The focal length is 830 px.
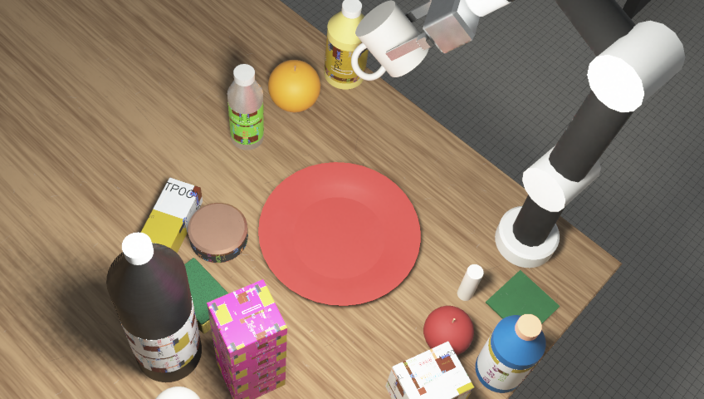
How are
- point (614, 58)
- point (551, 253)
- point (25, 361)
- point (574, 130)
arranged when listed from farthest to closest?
point (551, 253) → point (25, 361) → point (574, 130) → point (614, 58)

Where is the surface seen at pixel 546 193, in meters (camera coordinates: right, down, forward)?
(0.253, -0.008, 1.081)

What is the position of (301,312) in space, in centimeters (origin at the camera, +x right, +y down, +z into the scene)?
(-7.1, 16.0, 117.4)

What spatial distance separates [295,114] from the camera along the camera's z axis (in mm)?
1349

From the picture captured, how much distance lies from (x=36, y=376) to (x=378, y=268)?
487 mm

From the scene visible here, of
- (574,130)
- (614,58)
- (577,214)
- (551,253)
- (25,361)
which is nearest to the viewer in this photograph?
(614,58)

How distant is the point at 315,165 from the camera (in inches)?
50.09

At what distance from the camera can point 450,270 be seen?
1.227 metres

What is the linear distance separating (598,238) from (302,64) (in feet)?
4.366

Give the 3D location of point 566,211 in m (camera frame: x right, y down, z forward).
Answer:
(0.614, 0.034, 2.379)

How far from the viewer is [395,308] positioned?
1188mm

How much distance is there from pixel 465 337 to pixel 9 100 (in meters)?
0.801

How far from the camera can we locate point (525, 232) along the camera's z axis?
1.193 metres

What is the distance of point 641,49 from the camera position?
860 mm

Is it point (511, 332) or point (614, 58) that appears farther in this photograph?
point (511, 332)

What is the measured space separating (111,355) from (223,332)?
0.266 m

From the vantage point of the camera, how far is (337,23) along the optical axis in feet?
4.208

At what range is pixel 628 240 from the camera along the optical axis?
234.6 centimetres

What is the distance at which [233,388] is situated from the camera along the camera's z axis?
1.038m

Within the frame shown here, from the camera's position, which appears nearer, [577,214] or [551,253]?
[551,253]

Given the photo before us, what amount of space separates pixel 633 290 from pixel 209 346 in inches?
58.45

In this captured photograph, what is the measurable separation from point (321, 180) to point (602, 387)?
3.937ft
